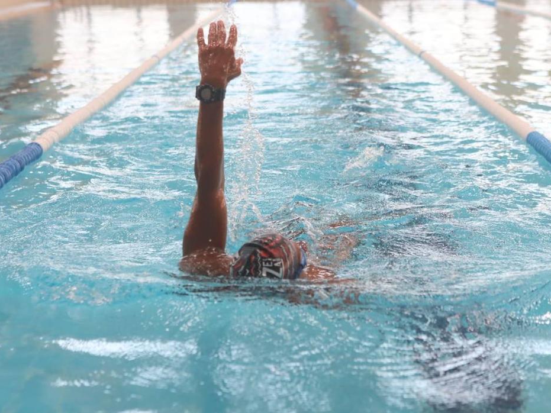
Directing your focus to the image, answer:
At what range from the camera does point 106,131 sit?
5.49 m

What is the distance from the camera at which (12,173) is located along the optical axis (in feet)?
14.0

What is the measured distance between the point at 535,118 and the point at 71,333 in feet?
14.0

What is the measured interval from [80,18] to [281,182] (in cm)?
1323

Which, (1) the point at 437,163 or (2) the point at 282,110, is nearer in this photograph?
(1) the point at 437,163

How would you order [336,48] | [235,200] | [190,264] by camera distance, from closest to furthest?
[190,264] < [235,200] < [336,48]

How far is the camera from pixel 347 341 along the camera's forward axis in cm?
223

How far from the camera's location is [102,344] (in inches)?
90.7

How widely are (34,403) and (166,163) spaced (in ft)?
8.82

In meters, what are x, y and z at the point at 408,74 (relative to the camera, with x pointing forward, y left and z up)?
(7.77, -1.45, 1.45)

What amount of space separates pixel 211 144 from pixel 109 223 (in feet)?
4.11

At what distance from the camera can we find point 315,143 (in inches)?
194

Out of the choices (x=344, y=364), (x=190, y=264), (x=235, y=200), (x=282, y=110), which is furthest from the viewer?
(x=282, y=110)

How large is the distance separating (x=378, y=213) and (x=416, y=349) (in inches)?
55.7

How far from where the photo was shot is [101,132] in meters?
5.46

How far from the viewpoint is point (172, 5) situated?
61.7 ft

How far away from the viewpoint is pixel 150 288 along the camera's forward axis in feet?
8.46

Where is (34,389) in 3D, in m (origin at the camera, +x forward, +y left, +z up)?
(2.08, 0.70, -0.53)

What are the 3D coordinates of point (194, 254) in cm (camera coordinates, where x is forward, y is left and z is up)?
(252, 29, -17)

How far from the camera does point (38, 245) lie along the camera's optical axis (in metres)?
3.10

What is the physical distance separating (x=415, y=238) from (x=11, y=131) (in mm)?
3533

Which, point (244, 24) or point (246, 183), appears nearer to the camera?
point (246, 183)
